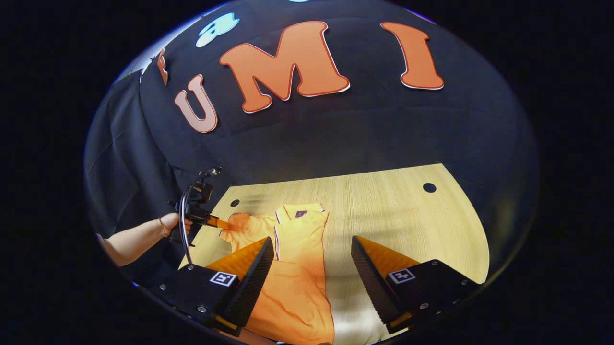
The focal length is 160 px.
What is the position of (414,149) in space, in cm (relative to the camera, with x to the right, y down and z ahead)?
(39.8, -11.6, 46.8)

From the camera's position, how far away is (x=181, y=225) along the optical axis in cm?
24.7

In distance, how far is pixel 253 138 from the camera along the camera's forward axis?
0.565 m

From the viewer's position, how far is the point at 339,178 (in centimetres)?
63.5

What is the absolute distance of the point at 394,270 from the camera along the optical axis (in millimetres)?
73

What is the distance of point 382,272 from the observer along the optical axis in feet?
0.244

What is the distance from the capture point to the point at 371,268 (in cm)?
8.4

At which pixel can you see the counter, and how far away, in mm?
[408, 216], 376 mm

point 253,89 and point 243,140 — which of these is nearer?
point 253,89

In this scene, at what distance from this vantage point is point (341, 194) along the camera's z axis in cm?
55.4

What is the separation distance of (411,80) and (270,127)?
50.4 cm

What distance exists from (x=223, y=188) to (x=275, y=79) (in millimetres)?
728

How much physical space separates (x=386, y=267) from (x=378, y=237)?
32.9 cm

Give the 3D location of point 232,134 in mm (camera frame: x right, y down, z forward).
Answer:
(-308, -195, 560)

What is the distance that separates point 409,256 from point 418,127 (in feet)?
1.466

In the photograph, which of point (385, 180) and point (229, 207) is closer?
point (385, 180)

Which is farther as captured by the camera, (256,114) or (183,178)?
(183,178)

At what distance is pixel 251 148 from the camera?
60.6 cm

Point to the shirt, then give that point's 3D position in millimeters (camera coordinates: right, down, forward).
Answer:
(297, 268), at (-27, 276, 339)
